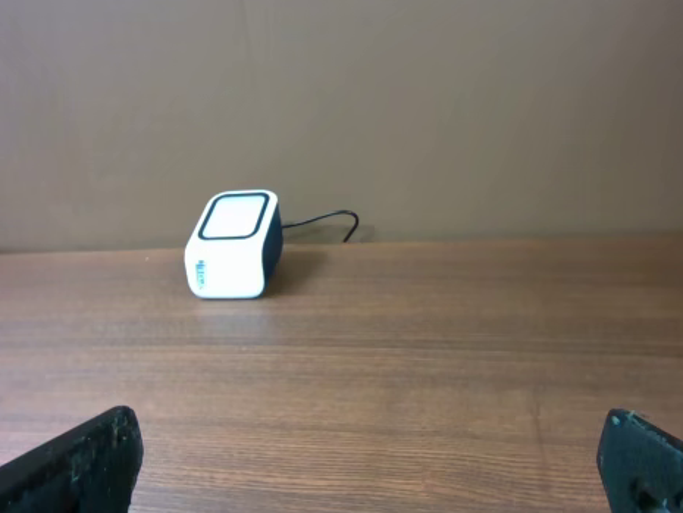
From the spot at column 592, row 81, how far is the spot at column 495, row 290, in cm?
approx. 25.8 cm
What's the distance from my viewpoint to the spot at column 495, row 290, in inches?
approx. 19.2 in
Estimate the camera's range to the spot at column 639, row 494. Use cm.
approx. 7.9 cm
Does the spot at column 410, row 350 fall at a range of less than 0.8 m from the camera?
yes
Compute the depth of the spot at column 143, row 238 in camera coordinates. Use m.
approx. 0.709 m
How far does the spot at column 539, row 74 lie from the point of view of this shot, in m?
approx. 0.515 m
